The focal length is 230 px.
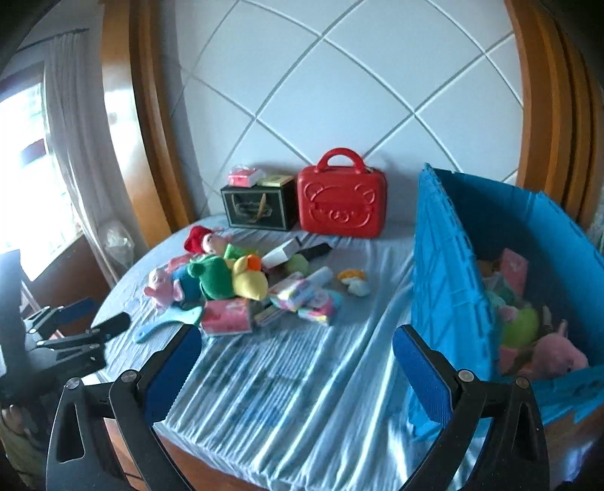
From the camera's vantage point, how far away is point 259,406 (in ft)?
1.22

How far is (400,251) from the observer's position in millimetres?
709

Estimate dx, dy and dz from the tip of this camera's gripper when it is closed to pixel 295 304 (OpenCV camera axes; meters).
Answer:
(-0.006, 0.066, 0.368)

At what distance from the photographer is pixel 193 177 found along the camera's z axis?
41.33 inches

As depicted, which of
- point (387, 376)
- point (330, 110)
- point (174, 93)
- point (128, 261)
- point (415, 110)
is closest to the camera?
point (387, 376)

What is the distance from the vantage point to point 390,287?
1.922 ft

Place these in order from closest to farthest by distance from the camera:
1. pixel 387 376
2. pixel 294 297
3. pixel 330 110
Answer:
pixel 387 376
pixel 294 297
pixel 330 110

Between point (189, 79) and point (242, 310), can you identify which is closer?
point (242, 310)

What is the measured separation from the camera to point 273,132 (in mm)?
814

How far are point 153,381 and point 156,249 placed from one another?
3.372ft

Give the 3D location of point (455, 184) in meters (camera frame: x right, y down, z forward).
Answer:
(0.417, -0.193, 0.489)

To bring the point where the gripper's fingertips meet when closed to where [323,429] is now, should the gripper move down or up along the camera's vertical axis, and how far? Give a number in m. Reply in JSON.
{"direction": "down", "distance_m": 0.263}

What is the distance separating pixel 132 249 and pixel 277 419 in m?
1.56

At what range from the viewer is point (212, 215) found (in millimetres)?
1157

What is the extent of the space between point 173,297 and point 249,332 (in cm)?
23.5

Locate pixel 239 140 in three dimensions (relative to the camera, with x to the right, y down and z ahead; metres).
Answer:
(-0.246, -0.491, 0.874)

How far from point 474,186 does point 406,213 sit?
37.3cm

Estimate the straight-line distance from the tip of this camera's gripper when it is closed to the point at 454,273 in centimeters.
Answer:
17.7

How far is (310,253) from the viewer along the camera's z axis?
716 mm

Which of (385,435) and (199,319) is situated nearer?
(385,435)

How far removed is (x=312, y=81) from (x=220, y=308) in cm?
79.3

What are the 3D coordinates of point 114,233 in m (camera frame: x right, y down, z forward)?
(-1.257, -0.163, 1.236)

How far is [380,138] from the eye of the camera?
2.324 feet

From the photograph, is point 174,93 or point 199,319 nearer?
point 199,319

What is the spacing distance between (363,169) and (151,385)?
0.74 metres

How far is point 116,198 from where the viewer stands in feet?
4.40

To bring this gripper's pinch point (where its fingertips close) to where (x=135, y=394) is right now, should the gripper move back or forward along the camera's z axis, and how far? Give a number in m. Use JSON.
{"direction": "back", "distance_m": 0.075}
